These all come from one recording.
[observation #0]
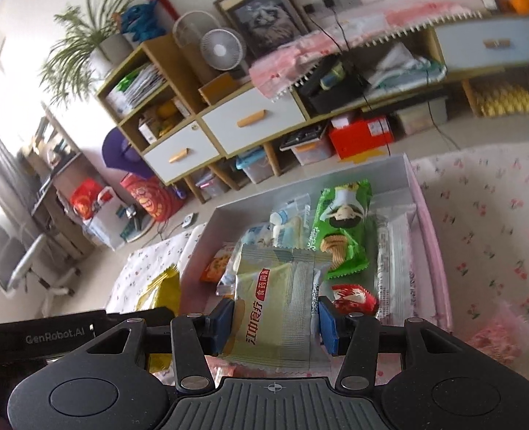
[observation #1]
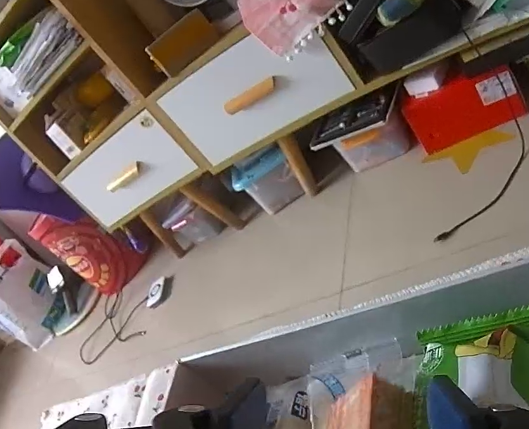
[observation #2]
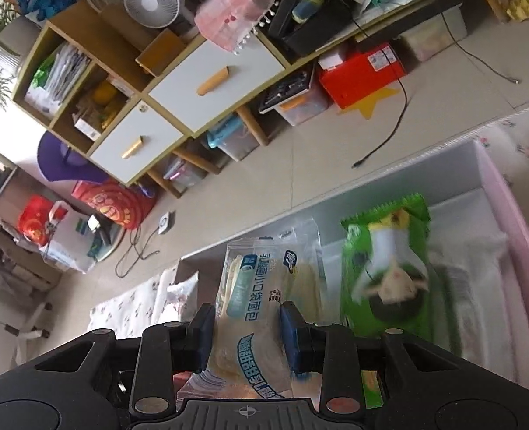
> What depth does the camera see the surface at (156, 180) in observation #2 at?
Somewhere near 120.7 centimetres.
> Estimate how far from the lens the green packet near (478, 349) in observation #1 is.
Roughly 15.7 centimetres from the viewpoint.
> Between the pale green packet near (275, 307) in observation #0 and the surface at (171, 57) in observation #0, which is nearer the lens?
The pale green packet near (275, 307) in observation #0 is in front.
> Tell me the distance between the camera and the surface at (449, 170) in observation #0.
It's about 25.7 centimetres away.
